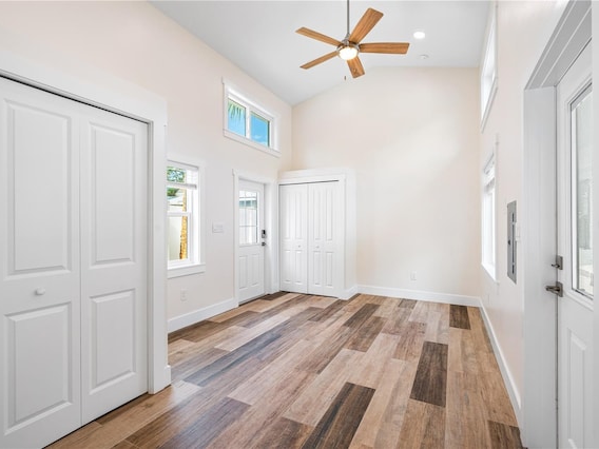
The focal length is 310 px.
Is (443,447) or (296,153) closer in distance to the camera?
(443,447)

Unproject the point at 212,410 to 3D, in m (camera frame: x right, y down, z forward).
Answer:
(-0.60, 1.28, 2.14)

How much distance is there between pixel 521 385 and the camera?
1906mm

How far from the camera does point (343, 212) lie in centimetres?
525

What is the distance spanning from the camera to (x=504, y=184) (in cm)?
259

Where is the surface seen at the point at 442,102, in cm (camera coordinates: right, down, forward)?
(233, -198, 509)

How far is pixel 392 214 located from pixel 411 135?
1.37 meters

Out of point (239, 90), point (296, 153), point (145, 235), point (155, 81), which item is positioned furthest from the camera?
point (296, 153)

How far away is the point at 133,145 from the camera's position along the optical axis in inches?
88.4

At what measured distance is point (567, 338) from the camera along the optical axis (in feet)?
5.09

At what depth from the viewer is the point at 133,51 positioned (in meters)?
3.21

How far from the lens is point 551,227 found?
167 centimetres

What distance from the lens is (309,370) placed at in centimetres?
275

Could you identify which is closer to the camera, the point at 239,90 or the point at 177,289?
the point at 177,289

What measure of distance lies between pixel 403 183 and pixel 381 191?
0.39m

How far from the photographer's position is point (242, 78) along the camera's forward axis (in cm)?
488

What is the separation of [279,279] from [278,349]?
2.70 meters

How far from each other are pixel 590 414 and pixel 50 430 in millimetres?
2742

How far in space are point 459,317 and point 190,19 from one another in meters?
5.12

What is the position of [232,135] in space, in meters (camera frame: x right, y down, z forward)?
(-0.99, -1.32, 4.63)

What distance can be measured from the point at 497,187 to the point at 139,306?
10.8 ft

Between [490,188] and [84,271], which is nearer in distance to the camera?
[84,271]

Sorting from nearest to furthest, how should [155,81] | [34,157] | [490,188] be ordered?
1. [34,157]
2. [155,81]
3. [490,188]
